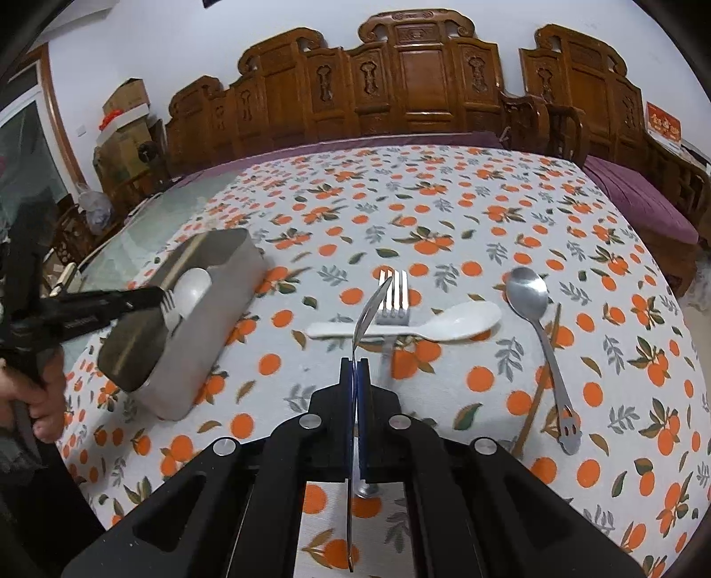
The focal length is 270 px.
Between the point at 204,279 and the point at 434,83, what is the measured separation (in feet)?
3.94

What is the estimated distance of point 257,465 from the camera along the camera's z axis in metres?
0.07

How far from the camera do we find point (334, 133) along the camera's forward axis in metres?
1.14

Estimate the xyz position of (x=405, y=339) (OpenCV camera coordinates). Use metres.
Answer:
(0.040, 0.030, 0.211)

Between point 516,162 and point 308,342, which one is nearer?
point 308,342

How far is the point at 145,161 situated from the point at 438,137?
5.847 feet

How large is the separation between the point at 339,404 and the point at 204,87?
194.8 cm

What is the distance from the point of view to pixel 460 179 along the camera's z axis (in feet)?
1.29

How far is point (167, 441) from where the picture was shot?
0.17 m

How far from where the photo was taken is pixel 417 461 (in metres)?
0.06

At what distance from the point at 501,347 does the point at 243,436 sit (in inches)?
8.10

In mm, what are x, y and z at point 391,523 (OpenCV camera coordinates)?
(22, 131, 120)

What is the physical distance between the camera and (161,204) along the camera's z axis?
2.374ft

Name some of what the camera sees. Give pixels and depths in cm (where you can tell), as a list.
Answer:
- tray (200, 338): 20.9 cm
- orange-print cloth (445, 214): 32.3 cm
- small metal spoon (369, 307)
- large metal spoon (531, 294): 19.8 cm
- white spoon (427, 329): 20.8 cm
- metal fork (393, 296)

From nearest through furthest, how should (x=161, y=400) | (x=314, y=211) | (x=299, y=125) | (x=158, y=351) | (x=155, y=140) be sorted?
1. (x=161, y=400)
2. (x=158, y=351)
3. (x=314, y=211)
4. (x=299, y=125)
5. (x=155, y=140)

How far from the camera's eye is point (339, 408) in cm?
8.9

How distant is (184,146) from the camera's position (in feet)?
4.59

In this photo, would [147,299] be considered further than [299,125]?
No
